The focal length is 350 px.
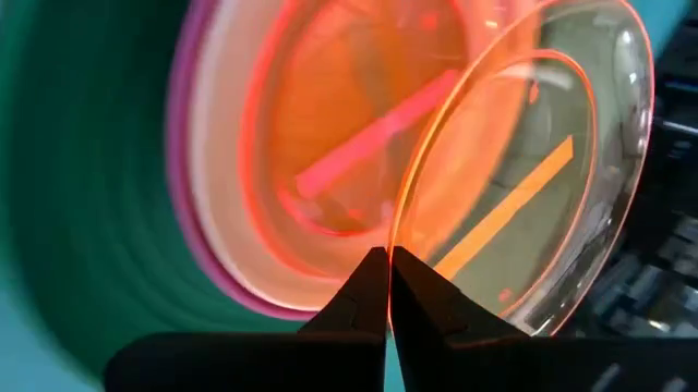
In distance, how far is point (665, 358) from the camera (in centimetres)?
3.5

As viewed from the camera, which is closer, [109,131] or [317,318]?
[317,318]

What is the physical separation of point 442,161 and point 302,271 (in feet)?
0.298

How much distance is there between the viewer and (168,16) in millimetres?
98

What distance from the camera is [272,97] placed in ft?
0.404

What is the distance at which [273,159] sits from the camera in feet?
0.438

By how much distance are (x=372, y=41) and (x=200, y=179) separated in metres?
0.083

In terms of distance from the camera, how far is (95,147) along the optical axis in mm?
100

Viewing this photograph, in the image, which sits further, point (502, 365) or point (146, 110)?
point (146, 110)

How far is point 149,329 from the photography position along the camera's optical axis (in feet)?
0.435

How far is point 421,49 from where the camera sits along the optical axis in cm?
15.5

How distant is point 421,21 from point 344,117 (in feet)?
0.175

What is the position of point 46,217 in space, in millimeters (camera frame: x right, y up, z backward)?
(-85, -5, -97)

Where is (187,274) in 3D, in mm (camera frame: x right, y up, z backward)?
(-64, -29, -136)

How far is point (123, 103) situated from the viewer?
0.100m

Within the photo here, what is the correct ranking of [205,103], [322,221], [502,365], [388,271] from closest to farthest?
[502,365], [388,271], [205,103], [322,221]

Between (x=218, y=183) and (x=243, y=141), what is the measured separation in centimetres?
1.7
